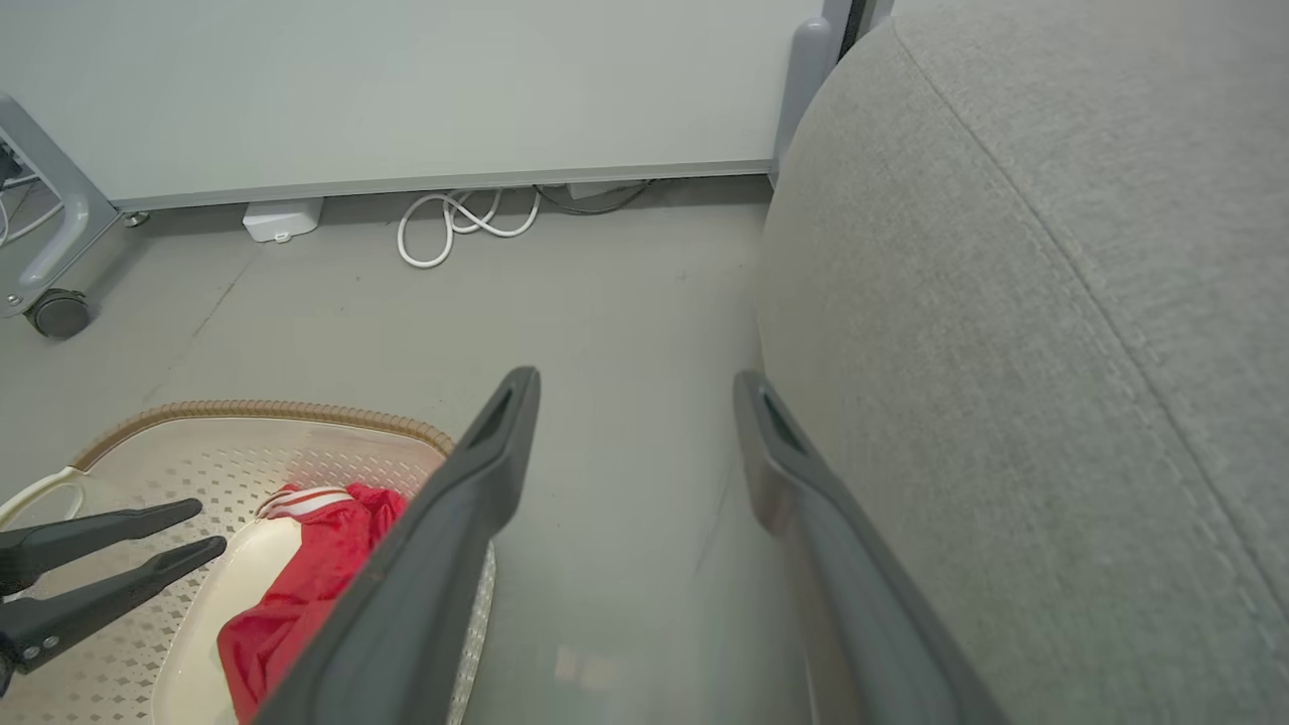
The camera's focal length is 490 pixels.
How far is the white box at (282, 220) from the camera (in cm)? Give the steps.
Actual size ≈ 10.1 cm
Opposite edges: (243, 223), (318, 218)
Apparent size = √((318 − 243)² + (223 − 218)²) = 75 px
Depth = focal length × actual size ÷ apparent size = 490 × 10.1 ÷ 75 = 66.0 cm
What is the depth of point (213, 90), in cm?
54.3
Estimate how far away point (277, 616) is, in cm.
33.2
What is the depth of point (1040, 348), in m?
0.13
